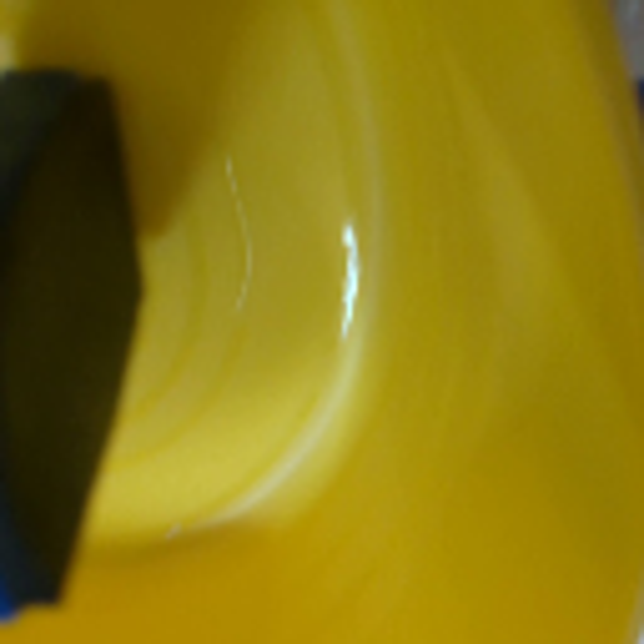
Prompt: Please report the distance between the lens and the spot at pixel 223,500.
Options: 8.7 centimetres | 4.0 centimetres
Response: 8.7 centimetres

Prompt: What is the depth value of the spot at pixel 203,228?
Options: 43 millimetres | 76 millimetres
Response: 76 millimetres

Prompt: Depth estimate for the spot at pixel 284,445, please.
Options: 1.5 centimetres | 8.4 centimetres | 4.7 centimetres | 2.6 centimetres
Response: 8.4 centimetres

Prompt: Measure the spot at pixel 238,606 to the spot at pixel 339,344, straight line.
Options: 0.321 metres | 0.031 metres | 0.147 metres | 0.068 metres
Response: 0.031 metres

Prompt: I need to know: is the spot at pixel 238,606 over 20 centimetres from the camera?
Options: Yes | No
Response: No

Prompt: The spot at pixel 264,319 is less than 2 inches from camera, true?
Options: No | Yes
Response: No

